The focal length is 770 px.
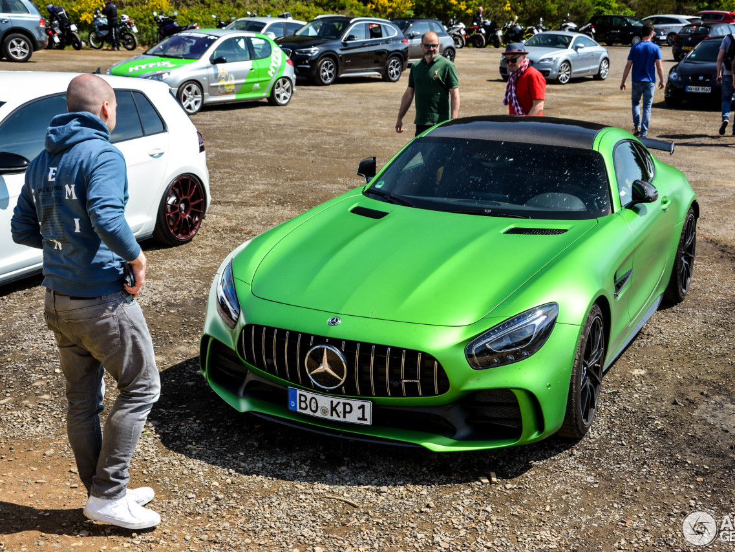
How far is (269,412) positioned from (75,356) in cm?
107

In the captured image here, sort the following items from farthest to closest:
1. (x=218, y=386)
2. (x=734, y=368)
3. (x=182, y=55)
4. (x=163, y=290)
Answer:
(x=182, y=55) > (x=163, y=290) > (x=734, y=368) > (x=218, y=386)

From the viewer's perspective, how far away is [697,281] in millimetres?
6780

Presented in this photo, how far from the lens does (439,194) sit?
5085 millimetres

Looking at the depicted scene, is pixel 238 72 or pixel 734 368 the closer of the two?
pixel 734 368

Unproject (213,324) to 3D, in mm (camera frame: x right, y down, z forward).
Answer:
(-828, 260, 4147)

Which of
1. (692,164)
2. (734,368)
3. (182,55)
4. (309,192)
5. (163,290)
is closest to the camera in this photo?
(734,368)

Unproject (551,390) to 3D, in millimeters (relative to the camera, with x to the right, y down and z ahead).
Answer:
(880, 546, 3707)

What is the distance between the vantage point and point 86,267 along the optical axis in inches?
119

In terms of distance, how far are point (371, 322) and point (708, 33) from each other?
29.9 meters

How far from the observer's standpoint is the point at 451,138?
5437 millimetres

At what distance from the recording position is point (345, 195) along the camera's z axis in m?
5.47

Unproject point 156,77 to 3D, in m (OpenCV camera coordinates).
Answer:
(-3.99, -3.74, 14.58)

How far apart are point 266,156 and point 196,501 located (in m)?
8.75

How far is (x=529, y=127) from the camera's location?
17.9 feet

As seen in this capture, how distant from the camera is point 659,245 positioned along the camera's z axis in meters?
5.28

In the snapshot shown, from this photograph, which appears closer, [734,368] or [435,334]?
[435,334]

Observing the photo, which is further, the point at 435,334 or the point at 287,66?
the point at 287,66

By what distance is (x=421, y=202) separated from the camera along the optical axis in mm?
5030

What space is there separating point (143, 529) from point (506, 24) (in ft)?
141

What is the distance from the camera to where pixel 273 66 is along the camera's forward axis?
54.1 ft

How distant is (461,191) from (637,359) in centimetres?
164

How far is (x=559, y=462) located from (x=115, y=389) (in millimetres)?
2588
